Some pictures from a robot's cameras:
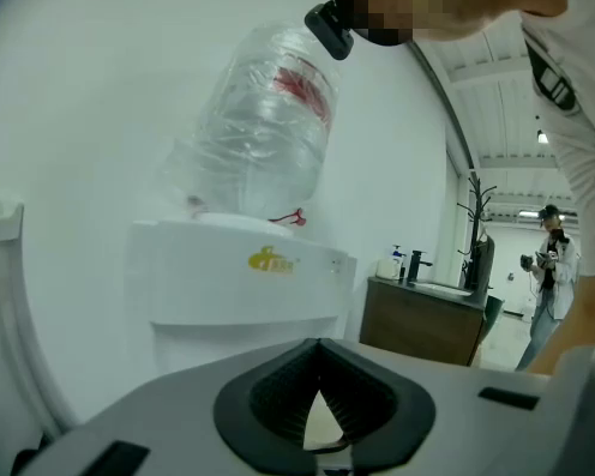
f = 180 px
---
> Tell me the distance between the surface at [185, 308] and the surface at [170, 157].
Approximately 27.9 cm.
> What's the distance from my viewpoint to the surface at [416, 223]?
It's 103.1 cm away.
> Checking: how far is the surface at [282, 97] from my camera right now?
I'd estimate 23.5 cm.
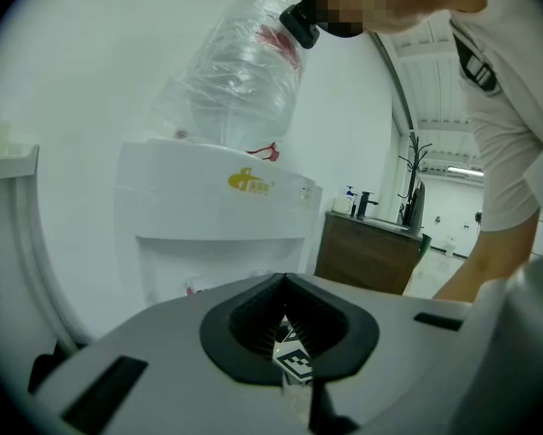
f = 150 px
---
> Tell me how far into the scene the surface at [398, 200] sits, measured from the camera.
About 168.7 cm from the camera.
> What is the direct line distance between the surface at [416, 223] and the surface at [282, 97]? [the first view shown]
Estimated: 112.8 cm.
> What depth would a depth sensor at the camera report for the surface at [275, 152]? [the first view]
The surface at [275, 152] sits about 24.5 cm away.
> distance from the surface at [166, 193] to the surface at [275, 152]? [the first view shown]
The distance is about 20.2 cm.
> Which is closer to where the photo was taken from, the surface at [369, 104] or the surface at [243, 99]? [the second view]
The surface at [243, 99] is in front.
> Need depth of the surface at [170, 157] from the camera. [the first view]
It's about 28.8 cm away.
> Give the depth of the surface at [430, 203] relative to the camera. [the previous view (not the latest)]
115.1 cm or so.
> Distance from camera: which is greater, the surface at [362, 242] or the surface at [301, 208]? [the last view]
The surface at [362, 242].
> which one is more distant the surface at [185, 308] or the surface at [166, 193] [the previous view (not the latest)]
Farther: the surface at [166, 193]
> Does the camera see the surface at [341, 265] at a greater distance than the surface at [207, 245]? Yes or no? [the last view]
yes
